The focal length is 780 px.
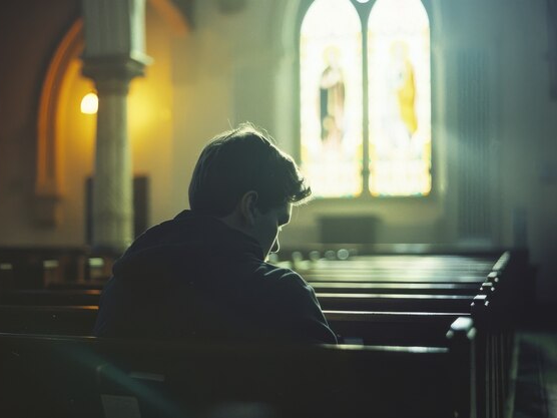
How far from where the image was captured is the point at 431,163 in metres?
10.7

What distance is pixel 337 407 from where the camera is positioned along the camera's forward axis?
1.35m

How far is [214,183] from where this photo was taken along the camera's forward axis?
1.72 meters

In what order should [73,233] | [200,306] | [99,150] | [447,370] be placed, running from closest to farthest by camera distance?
[447,370] < [200,306] < [99,150] < [73,233]

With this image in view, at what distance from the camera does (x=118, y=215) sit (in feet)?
25.8

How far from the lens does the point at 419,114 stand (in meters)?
10.8

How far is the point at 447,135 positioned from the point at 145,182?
4.38m

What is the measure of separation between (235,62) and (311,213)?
2.39 m

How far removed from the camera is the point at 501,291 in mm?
3619

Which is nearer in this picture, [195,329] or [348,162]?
[195,329]

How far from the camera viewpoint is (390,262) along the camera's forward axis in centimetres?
673

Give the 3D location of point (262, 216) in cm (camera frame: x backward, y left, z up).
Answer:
(-173, 3, -2)

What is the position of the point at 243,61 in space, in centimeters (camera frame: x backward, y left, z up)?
(-1105, 49, 208)

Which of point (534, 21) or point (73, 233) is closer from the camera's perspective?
point (534, 21)

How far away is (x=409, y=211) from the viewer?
10602 millimetres

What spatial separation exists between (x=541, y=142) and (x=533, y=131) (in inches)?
6.8

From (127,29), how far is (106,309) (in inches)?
251

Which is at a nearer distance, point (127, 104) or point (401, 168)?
point (127, 104)

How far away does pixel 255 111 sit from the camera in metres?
11.0

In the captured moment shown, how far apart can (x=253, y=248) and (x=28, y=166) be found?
36.5ft

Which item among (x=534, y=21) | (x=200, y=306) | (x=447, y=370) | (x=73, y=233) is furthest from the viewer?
(x=73, y=233)

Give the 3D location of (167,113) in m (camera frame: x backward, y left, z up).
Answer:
(-11.42, 1.62, 1.39)

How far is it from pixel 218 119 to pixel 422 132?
9.42ft
